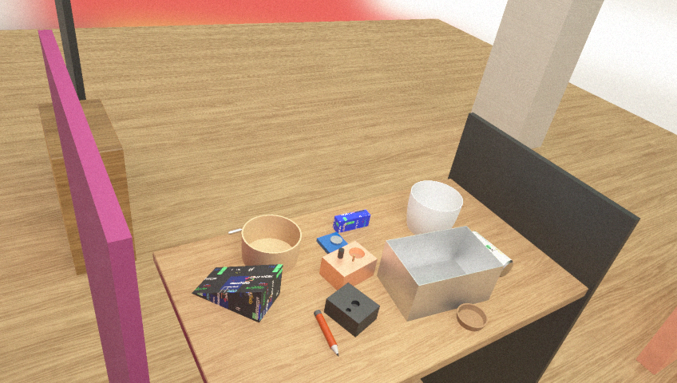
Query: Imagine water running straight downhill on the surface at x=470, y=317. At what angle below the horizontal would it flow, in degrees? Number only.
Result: 0
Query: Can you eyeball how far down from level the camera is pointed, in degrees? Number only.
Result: 34
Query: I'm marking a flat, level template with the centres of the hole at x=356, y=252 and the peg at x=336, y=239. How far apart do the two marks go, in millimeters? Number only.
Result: 95
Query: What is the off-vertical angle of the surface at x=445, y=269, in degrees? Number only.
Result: 90
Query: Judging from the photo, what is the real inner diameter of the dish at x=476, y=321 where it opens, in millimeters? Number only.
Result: 64
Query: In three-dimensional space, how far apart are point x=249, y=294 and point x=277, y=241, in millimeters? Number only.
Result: 261
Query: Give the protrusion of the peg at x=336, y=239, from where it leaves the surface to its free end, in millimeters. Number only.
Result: 7
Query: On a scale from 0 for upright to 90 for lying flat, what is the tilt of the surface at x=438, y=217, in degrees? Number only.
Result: 2
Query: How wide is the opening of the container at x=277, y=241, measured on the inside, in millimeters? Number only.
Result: 133
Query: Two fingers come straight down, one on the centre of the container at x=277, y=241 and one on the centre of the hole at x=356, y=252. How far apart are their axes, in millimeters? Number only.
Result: 205
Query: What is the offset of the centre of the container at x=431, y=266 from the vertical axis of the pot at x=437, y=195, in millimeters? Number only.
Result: 239
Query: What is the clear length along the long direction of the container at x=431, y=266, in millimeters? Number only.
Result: 227
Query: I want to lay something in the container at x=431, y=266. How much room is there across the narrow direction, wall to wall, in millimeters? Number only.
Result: 144
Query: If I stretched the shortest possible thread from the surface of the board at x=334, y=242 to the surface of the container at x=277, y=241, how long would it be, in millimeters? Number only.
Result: 66
